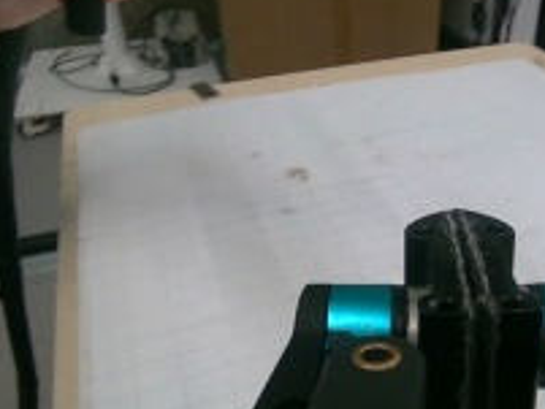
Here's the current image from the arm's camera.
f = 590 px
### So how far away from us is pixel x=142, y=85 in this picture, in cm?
Depth: 217.9 cm.

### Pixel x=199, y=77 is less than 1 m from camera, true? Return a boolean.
false

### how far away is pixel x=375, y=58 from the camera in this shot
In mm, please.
Pixel x=375, y=58 sits about 2066 mm away.

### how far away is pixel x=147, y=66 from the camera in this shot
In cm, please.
Around 230.7 cm.

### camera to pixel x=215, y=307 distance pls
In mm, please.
The camera is 372 mm from pixel x=215, y=307.

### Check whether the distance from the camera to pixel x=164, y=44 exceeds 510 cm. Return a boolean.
false

